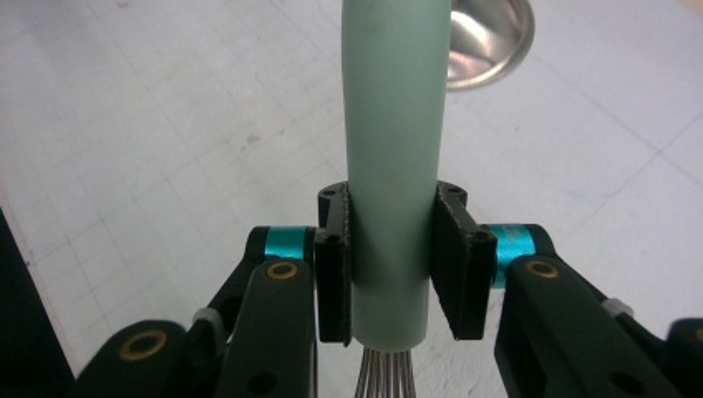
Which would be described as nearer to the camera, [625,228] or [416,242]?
[416,242]

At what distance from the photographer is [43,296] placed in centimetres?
21.8

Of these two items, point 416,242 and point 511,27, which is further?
point 511,27

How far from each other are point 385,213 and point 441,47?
39mm

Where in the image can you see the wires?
(382, 377)

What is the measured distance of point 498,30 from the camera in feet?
0.904

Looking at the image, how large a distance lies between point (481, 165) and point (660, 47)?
17.9 centimetres

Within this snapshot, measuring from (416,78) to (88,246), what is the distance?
0.801 feet

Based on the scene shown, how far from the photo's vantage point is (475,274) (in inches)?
2.95

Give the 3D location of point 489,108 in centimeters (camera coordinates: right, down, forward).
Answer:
(10.0, -6.5, 25.9)

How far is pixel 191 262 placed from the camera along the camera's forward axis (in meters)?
0.223

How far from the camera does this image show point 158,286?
218mm

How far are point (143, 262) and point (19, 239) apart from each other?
8.7cm

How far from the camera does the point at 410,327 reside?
103 mm

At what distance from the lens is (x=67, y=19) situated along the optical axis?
0.306 metres

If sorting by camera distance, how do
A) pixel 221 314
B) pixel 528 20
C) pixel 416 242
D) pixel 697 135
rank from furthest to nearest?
1. pixel 528 20
2. pixel 697 135
3. pixel 416 242
4. pixel 221 314

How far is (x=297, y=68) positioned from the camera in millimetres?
278

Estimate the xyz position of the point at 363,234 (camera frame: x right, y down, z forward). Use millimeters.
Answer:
(3, 9, 93)
